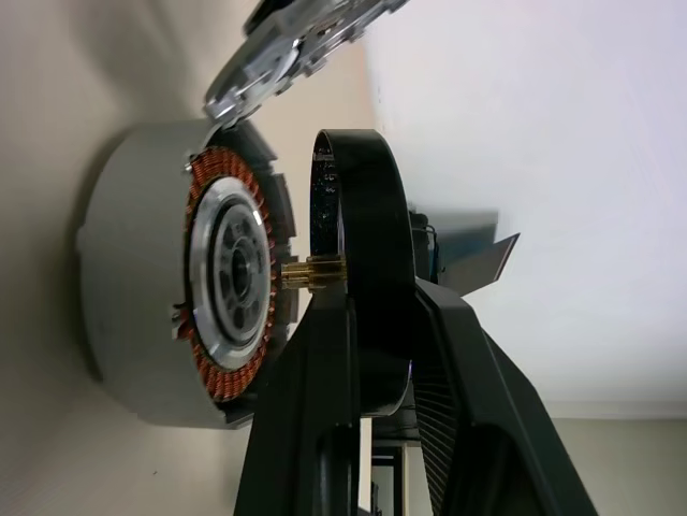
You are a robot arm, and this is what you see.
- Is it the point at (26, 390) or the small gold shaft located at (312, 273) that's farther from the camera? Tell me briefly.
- The small gold shaft located at (312, 273).
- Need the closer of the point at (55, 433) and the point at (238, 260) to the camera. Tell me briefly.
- The point at (55, 433) is in front.
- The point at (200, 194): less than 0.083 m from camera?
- Nope.
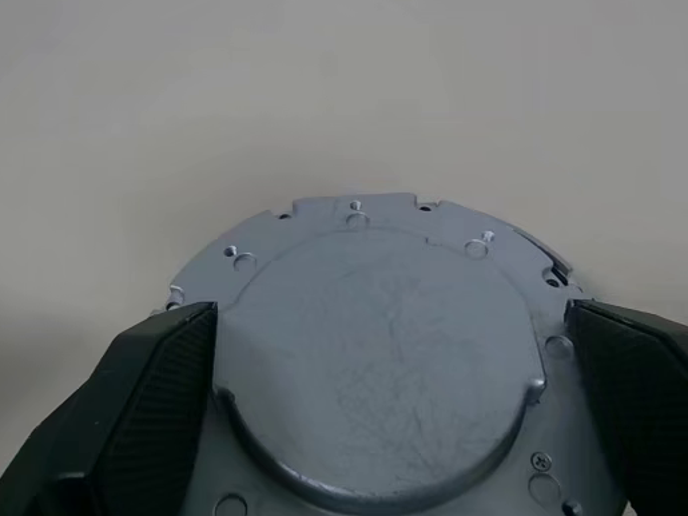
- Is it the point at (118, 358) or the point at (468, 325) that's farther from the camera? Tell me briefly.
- The point at (468, 325).
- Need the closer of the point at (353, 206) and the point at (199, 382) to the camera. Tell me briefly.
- The point at (199, 382) is in front.
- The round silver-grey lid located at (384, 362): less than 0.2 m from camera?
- Yep.
